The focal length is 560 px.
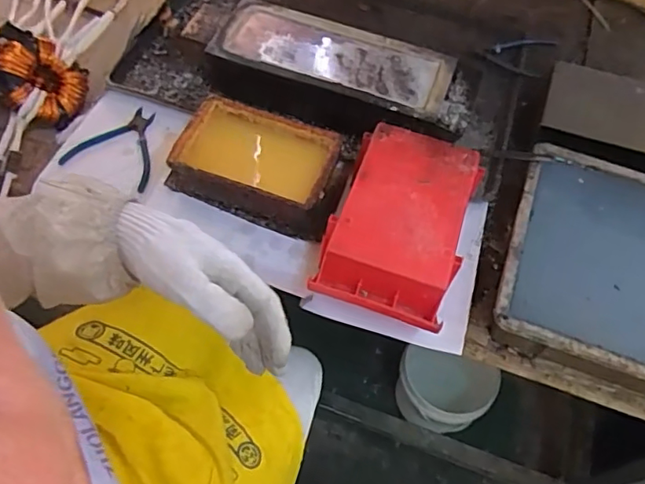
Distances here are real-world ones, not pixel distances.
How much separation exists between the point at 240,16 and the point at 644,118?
0.601 m

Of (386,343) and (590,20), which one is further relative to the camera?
(386,343)

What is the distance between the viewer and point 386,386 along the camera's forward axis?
1.464 m

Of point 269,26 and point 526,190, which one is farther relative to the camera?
point 269,26

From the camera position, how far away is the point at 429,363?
1380mm

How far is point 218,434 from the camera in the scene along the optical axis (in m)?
0.628

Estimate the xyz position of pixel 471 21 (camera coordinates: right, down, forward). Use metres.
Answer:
(0.262, -0.386, 0.984)

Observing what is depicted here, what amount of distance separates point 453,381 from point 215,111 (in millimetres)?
897

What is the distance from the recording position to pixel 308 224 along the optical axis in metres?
0.729

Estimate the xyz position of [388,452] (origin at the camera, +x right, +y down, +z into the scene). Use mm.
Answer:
(160, 509, 1358)

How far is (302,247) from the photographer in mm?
736

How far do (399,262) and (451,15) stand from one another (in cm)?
60.5

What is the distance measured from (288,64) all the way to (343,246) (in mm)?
330

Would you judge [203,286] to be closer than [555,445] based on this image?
Yes

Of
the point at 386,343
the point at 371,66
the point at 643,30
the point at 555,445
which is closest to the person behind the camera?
the point at 371,66

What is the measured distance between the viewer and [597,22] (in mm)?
1058

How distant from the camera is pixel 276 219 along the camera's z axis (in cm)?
73.8

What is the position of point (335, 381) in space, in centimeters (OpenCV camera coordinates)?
(3.5, 37.0, 148.7)

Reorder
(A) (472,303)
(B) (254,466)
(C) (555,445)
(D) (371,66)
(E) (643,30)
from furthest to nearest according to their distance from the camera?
(C) (555,445) → (E) (643,30) → (D) (371,66) → (A) (472,303) → (B) (254,466)

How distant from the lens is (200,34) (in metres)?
0.835

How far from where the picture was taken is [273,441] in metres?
0.649

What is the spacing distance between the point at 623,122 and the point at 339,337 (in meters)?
0.936

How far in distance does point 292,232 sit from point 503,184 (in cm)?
33.7
